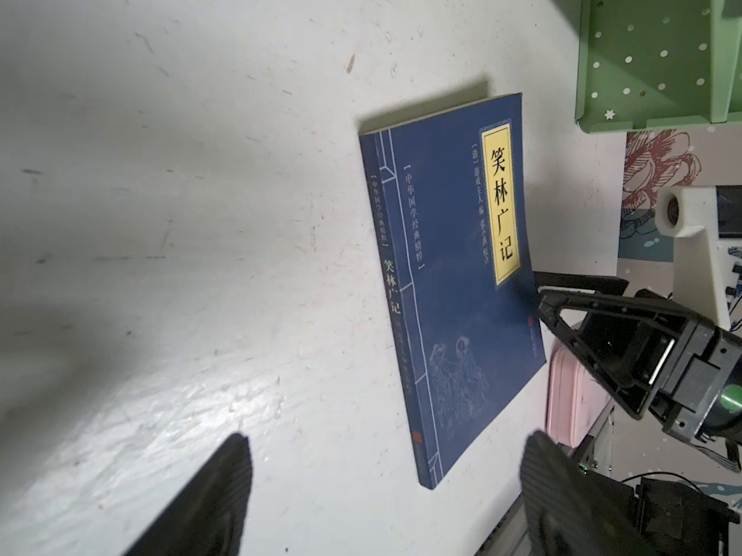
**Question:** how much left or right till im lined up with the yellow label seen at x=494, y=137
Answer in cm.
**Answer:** 6.8 cm to the right.

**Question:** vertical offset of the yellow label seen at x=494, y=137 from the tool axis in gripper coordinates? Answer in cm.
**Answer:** 2.4 cm up.

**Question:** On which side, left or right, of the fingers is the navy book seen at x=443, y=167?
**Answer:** Right.

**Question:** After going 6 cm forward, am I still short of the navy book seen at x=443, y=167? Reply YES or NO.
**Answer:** YES.

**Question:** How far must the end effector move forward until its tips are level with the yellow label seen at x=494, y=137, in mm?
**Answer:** 171 mm.

